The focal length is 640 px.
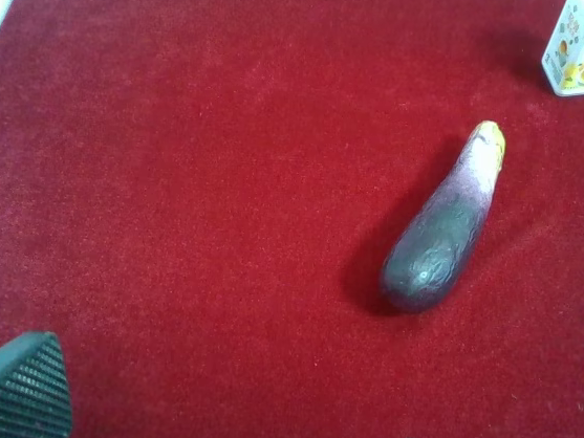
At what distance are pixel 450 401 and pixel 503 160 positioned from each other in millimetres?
186

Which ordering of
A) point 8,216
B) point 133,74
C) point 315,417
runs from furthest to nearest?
1. point 133,74
2. point 8,216
3. point 315,417

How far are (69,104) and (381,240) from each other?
250 mm

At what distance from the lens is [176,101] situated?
0.48 meters

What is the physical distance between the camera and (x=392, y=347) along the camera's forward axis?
1.244ft

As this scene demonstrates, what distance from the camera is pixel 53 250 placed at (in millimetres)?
411

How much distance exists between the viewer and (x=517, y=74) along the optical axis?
50.6cm

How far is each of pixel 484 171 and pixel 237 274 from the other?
17.3 cm

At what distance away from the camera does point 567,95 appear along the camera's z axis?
495 mm

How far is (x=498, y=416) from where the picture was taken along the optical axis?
1.176 ft

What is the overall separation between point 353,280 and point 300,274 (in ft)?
0.11

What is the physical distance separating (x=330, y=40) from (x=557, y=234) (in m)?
0.23

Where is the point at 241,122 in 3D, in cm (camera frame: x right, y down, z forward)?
(-3.7, -7.2, 47.3)

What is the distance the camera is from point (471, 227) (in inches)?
15.24

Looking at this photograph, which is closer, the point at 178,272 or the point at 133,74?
the point at 178,272

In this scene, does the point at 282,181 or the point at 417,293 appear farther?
the point at 282,181

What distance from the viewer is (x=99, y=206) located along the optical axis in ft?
1.41

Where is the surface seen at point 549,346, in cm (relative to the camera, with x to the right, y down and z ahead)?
(15.5, 7.6, 38.2)

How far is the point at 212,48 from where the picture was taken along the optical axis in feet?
1.69

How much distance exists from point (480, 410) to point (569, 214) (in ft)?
0.52

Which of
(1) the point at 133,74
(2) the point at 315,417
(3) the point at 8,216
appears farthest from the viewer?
(1) the point at 133,74

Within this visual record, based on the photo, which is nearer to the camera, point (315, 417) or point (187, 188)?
point (315, 417)

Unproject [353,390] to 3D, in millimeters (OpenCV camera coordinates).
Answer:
(35, 98, 365)
